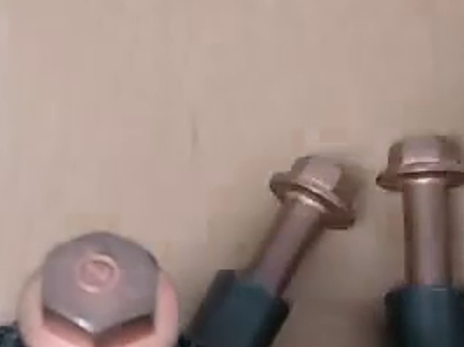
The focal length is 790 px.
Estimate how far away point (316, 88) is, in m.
0.20
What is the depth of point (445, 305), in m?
0.17
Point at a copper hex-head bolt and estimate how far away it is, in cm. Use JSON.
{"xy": [426, 168], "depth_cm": 18.3}
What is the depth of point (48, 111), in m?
0.20
